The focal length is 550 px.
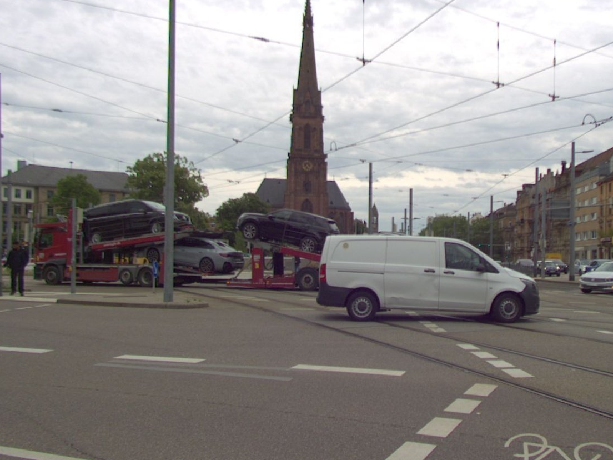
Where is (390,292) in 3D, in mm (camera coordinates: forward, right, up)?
(11739, 1812, -1313)

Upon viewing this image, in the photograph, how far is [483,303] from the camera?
11.6 m

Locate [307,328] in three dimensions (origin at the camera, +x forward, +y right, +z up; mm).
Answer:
(10831, 35, -1880)

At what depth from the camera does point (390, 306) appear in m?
11.8

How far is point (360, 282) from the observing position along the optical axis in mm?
11823

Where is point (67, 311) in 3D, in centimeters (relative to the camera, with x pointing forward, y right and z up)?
(1523, -619, -209)

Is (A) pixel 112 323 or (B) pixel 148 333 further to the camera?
(A) pixel 112 323

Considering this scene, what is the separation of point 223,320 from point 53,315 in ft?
15.5

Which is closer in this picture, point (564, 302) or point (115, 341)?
point (115, 341)

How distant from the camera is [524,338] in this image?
9241 millimetres

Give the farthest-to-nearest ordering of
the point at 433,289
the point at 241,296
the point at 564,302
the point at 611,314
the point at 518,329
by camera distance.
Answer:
the point at 241,296 → the point at 564,302 → the point at 611,314 → the point at 433,289 → the point at 518,329

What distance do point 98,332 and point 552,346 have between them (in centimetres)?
836

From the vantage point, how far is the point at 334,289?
12147mm

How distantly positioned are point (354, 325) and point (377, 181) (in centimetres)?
2534

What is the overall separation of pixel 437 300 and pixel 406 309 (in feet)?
2.27

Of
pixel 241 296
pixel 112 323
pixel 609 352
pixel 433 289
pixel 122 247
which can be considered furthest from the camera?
pixel 122 247

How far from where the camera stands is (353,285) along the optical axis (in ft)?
38.8

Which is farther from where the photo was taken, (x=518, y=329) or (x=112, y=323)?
(x=112, y=323)

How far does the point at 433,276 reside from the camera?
1167cm

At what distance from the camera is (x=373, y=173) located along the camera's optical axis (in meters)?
35.7

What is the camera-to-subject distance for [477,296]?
11.9 meters

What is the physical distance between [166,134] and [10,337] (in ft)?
23.3

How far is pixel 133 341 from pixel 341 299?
14.1 feet
